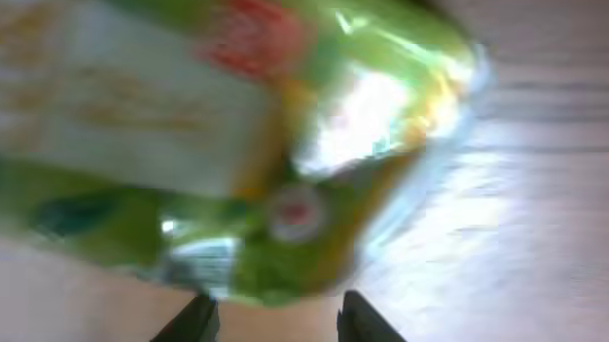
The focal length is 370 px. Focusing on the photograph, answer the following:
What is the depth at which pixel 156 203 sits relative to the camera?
0.11 m

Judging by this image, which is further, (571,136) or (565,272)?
(565,272)

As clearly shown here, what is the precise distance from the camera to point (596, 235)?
13.3cm

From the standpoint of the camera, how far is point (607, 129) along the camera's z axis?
111mm

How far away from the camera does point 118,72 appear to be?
95 mm

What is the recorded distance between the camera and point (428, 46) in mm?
93

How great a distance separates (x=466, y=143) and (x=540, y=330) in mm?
105

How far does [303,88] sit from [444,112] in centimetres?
3.9

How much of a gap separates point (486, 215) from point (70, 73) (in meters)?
0.14

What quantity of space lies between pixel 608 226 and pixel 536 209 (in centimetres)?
2.8

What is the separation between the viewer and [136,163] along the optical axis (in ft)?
0.35

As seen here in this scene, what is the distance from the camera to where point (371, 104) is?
0.324ft

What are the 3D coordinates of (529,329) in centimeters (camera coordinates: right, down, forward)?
(9.5, 6.7, 16.1)

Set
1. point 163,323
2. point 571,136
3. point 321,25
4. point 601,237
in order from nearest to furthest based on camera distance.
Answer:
point 321,25 < point 571,136 < point 601,237 < point 163,323

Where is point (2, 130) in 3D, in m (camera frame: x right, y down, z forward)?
(-0.089, -0.012, 0.102)

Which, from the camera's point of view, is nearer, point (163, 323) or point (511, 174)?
point (511, 174)

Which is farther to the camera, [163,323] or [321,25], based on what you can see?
[163,323]

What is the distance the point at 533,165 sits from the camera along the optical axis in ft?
0.38

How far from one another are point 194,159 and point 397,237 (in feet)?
0.24

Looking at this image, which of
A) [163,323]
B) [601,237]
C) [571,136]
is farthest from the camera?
[163,323]

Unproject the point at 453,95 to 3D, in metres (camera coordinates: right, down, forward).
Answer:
(0.039, -0.020, 0.100)

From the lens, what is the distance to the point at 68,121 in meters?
0.10

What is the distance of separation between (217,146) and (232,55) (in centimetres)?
2.6
